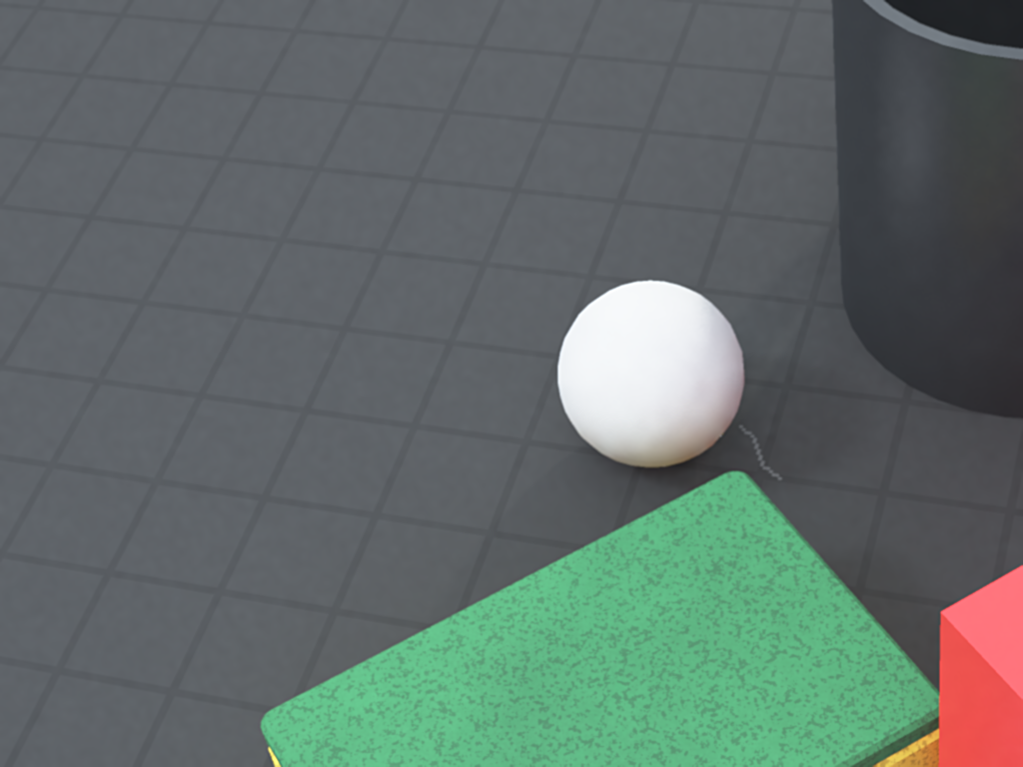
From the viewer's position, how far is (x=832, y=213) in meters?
0.535

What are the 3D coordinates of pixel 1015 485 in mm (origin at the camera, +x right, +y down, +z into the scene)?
(106, 22, 471)

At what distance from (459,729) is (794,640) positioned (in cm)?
6.4

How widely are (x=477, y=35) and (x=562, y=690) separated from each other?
0.242 metres

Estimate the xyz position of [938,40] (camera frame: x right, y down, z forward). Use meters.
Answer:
(0.080, -0.064, 0.420)

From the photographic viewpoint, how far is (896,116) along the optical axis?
0.441 meters

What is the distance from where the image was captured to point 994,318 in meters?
0.464

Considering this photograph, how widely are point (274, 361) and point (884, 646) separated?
0.585ft

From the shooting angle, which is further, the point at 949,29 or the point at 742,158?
the point at 742,158

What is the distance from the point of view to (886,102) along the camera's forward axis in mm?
441

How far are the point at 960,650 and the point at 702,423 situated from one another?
0.381ft

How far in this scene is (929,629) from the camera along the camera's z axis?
0.449 metres

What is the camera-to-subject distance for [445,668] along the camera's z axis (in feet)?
1.375

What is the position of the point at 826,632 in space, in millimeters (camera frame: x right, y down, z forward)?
(58, 46, 413)

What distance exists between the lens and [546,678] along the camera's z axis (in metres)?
0.414

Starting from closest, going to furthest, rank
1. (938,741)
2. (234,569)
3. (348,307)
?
(938,741), (234,569), (348,307)

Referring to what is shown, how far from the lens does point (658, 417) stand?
0.462m

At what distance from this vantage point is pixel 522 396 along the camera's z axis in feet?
1.664

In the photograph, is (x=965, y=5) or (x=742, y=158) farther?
(x=742, y=158)

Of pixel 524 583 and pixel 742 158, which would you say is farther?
pixel 742 158

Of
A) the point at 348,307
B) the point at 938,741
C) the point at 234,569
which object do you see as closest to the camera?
the point at 938,741

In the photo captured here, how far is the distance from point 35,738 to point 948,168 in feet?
0.715

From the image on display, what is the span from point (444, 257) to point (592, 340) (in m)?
0.086
